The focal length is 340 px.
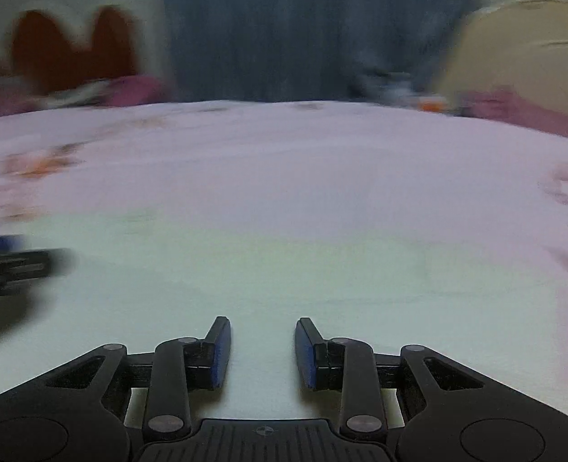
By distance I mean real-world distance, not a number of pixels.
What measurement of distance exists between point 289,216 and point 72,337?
0.158 meters

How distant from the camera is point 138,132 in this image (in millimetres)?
330

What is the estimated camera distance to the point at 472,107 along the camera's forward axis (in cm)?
117.7

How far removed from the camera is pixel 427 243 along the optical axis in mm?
210

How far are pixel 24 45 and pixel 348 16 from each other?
1.692 metres

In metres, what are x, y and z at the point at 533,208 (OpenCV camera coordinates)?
(0.227, -0.023, 0.244)

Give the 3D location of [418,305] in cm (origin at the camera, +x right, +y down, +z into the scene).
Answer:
(7.5, 4.0, 17.3)

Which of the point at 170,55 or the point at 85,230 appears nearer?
the point at 85,230

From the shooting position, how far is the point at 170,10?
114.1 cm

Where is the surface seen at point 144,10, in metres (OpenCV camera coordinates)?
(-0.602, -0.994, 1.173)

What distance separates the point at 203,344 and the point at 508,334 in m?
0.167

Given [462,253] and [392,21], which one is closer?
[462,253]

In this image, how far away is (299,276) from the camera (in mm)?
192

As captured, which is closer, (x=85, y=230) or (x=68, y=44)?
(x=85, y=230)

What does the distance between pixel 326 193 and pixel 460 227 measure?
0.104 meters

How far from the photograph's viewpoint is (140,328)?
0.535 ft

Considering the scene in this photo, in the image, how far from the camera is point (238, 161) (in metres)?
0.281

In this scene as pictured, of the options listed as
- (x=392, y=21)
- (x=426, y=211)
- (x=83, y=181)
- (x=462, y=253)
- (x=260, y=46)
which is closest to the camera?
(x=462, y=253)

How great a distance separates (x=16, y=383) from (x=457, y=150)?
40.1cm

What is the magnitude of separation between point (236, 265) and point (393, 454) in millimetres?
157

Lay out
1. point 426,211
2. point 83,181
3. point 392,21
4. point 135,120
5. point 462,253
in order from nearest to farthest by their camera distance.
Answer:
point 462,253 < point 426,211 < point 83,181 < point 135,120 < point 392,21

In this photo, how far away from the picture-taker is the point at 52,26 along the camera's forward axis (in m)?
1.188

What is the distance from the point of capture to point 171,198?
9.68 inches
